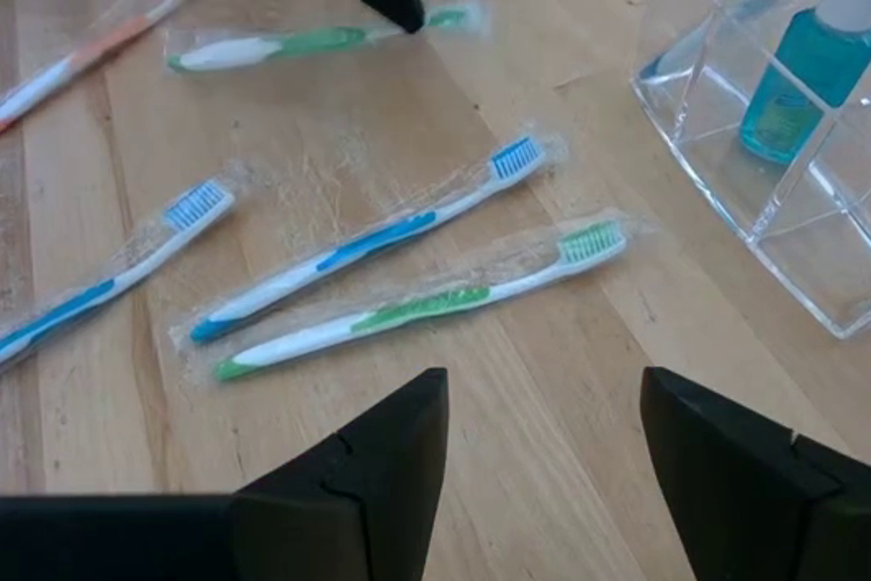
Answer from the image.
Interpolating halfway from the blue toothbrush seen at x=198, y=210 toward the small mouthwash bottle seen at x=830, y=40, is the new point to the left or right of where you started?
(A) right (B) left
Answer:
(A) right
If the gripper moved a little to the left in this view, would it get closer to the blue toothbrush seen at x=198, y=210?
(A) yes (B) no
Answer:
(A) yes
In the camera view, which side of the small mouthwash bottle seen at x=830, y=40, left or right, faces toward the gripper?
(A) right (B) left
Answer:
(B) left
